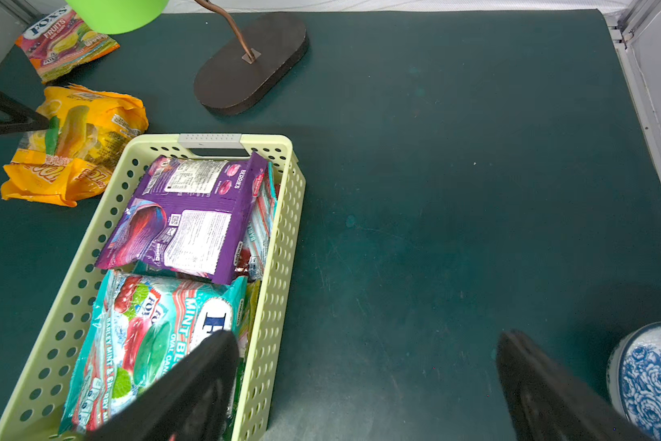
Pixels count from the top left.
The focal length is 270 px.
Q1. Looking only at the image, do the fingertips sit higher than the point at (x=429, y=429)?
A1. Yes.

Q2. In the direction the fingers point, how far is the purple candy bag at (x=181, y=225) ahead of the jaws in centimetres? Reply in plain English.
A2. The purple candy bag lies ahead of the gripper tips, along the gripper axis, by 18.8 cm.

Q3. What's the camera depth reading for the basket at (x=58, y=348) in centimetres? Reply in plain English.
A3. The camera depth at the basket is 26.4 cm.

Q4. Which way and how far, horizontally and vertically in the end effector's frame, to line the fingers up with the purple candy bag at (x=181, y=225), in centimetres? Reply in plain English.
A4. The in-plane displacement from the gripper axis to the purple candy bag at (x=181, y=225) amounts to 20.1 cm left and 7.7 cm down.

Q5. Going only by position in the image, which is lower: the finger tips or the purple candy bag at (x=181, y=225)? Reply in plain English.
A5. The finger tips are lower in the image.

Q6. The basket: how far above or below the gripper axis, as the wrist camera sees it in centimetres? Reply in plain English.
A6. The up/down offset of the basket from the tool axis, in the gripper frame, is 15.7 cm down.

